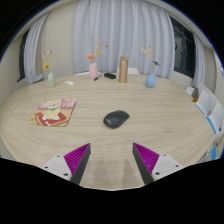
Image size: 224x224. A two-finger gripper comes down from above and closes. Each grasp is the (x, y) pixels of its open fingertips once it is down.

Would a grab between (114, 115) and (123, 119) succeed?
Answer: No

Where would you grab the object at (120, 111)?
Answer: [[103, 117], [120, 129]]

